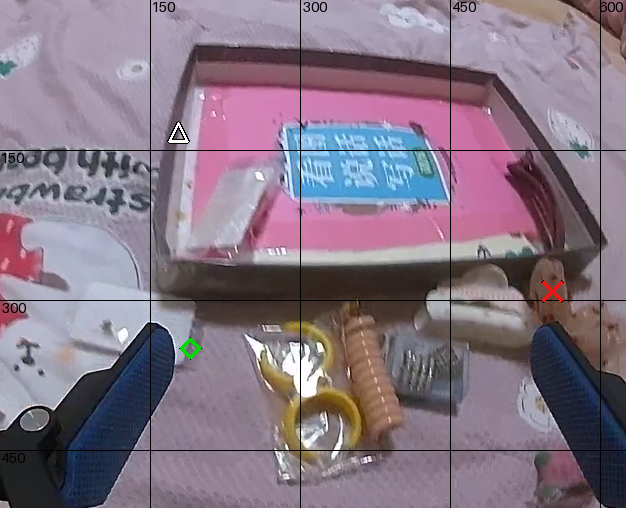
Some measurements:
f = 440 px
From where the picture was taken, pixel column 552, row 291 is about 22.0cm away.
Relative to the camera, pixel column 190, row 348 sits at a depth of 21.9cm.
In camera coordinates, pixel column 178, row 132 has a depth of 29.0cm.
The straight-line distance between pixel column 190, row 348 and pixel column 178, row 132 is 15.4cm.
